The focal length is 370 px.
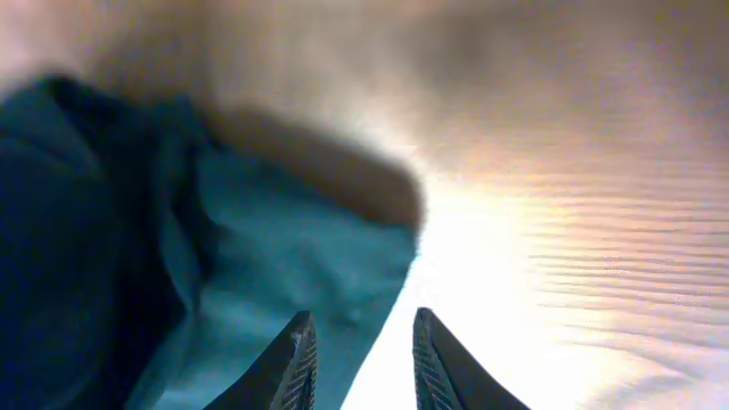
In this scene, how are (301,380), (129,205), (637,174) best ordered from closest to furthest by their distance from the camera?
(301,380) < (637,174) < (129,205)

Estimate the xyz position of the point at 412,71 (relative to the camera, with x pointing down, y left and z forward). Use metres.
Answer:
(-0.066, -0.026, 0.183)

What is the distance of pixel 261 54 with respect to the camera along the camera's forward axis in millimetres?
191

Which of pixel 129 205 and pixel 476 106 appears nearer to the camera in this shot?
pixel 476 106

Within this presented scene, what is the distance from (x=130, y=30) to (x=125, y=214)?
0.100 m

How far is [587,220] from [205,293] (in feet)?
0.691

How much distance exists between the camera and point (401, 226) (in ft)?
0.646

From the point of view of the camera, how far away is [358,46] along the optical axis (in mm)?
185

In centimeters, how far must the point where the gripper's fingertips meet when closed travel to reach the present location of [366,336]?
11.8

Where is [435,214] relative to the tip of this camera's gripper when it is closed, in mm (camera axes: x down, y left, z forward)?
(-29, -39, 99)

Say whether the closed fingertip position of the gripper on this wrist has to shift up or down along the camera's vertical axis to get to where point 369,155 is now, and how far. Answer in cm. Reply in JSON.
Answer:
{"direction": "up", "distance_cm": 6.0}

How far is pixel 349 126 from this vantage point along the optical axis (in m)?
0.192

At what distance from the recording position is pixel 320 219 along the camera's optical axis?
7.71 inches

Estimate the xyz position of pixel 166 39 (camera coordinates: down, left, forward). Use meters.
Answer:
(-0.088, 0.104, 0.196)

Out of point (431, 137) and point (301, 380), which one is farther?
point (431, 137)

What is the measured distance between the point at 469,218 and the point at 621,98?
0.296ft

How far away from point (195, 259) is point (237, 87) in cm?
9.9

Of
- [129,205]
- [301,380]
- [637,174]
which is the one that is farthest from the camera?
[129,205]

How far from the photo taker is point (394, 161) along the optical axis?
19.2 centimetres

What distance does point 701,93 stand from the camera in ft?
0.555

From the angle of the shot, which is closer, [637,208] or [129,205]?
[637,208]

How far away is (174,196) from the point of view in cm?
20.6

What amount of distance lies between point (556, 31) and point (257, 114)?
0.152 metres

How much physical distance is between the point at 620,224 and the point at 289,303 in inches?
6.97

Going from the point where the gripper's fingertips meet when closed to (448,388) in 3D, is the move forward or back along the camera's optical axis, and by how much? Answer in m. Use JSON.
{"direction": "back", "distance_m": 0.035}

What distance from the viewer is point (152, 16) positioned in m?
0.195

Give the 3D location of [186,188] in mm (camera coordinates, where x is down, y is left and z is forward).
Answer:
(-8, 98, 206)
